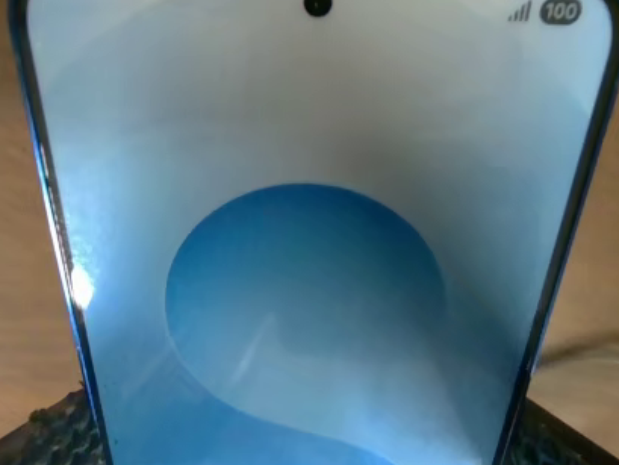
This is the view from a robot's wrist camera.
How far do you reckon the spot at pixel (435, 312) is from the spot at pixel (274, 100)? In centimetres, please. Round it. Number only.
4
So how far away from us is the spot at pixel (409, 270) in this picture? In centimetres, please. Round it. Number only.
7
Work out how far the spot at pixel (477, 432) is from the camera's viewpoint. In centimetres, please. Round it. Number only.
9
Distance, the spot at pixel (477, 432) to the spot at pixel (515, 237)? In centimetres, please. Round it. Number only.
4
How far from the camera would you say the spot at pixel (435, 312) is? In centimetres, please. Round it. Number only.
8
distance camera the spot at pixel (515, 237)
In centimetres, please. Round it. Number only.
7
